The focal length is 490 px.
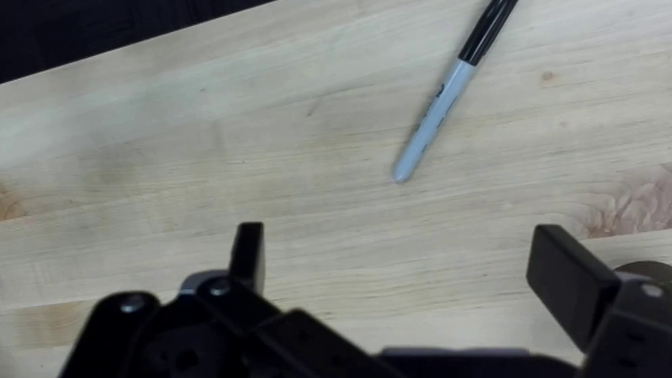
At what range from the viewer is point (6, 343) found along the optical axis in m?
0.466

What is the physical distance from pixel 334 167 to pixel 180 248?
0.486 feet

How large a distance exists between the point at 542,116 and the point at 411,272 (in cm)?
13.6

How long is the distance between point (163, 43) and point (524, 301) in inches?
12.39

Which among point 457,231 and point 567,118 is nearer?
point 567,118

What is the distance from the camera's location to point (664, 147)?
0.309m

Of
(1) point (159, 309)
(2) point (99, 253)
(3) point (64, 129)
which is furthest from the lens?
(2) point (99, 253)

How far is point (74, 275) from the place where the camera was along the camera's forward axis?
1.396 ft

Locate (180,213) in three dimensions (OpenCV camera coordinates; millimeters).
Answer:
(-124, 20, 387)

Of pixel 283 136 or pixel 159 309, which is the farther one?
pixel 283 136

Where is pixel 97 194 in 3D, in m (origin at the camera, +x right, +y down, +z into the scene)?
(-0.198, 0.004, 0.398)

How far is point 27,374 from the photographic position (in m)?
0.471

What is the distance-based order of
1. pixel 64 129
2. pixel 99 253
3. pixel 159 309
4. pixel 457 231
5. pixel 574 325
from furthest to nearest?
pixel 99 253, pixel 64 129, pixel 457 231, pixel 574 325, pixel 159 309

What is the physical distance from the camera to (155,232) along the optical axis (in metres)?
0.396

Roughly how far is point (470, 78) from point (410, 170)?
2.76 inches

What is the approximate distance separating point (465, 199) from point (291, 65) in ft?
0.489

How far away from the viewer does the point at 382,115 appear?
33.5 cm

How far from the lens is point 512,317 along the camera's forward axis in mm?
357

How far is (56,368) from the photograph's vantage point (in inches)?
18.15

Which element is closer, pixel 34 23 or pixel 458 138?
pixel 458 138

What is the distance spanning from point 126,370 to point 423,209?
0.918ft

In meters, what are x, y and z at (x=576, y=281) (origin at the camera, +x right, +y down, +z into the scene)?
(0.064, 0.025, 0.137)

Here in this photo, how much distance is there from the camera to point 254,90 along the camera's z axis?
1.141 ft
